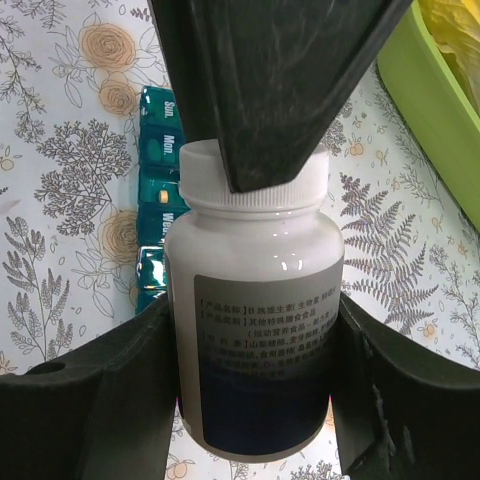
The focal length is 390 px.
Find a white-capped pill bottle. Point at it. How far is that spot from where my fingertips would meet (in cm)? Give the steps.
Where the fingertips would meet: pixel (255, 295), depth ≈ 14.9 cm
White-capped pill bottle: pixel (255, 257), depth ≈ 9.0 cm
Forward = object depth - fingertip depth = 9.0 - 14.9 = -5.9 cm
Right of the fingertips ≈ 0.1 cm
Down from the fingertips ≈ -1.6 cm
Total distance = sqrt(forward^2 + right^2 + down^2) = sqrt((-5.9)^2 + 0.1^2 + (-1.6)^2) = 6.1 cm
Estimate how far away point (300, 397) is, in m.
0.106
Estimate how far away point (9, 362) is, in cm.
23.6
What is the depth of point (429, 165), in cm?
40.1
